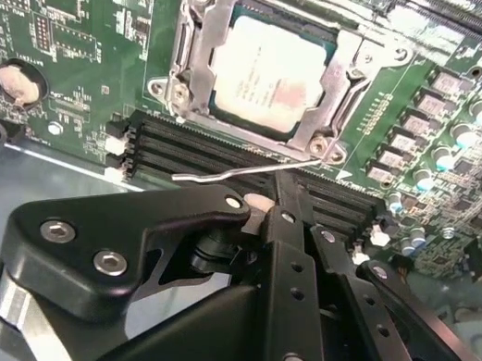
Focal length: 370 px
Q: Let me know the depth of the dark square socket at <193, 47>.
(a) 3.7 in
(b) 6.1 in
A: (b)
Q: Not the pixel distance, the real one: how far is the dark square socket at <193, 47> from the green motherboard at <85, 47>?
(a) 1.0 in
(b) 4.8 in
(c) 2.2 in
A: (c)
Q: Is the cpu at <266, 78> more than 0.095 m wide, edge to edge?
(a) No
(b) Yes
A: (a)
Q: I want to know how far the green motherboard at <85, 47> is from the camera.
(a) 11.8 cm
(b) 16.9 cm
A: (b)
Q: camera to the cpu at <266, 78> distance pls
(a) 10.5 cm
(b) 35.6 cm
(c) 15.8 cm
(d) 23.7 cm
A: (c)
